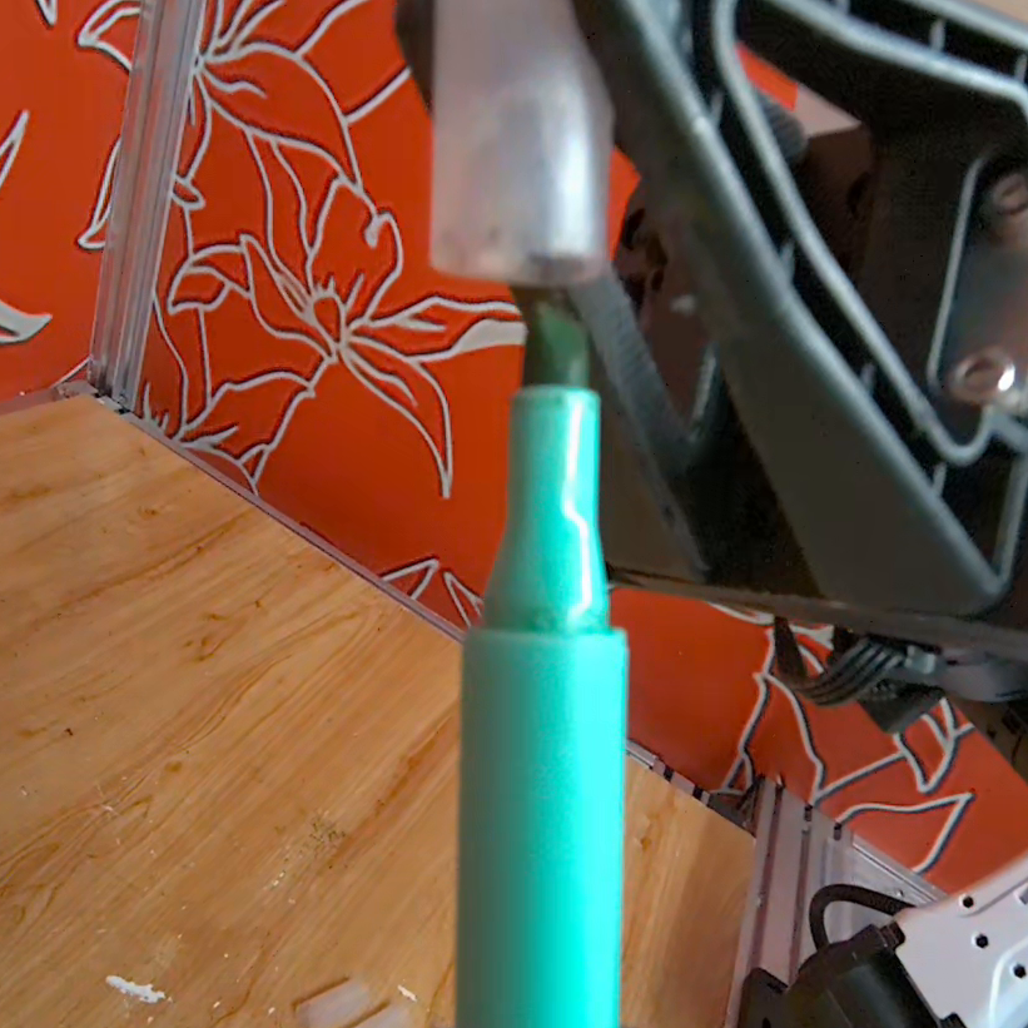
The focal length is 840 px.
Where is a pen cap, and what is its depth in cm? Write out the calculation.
Position in the image: (508, 115)
Opposite edges: (426, 90), (601, 75)
Size in pixels = √((601 - 426)² + (90 - 75)²) = 176 px
True size ≈ 1.5 cm
Depth = focal length × true size / size in pixels = 840 × 1.5 / 176 = 7.2 cm
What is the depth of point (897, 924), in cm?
42.5
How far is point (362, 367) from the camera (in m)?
0.76
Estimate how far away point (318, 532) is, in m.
0.85
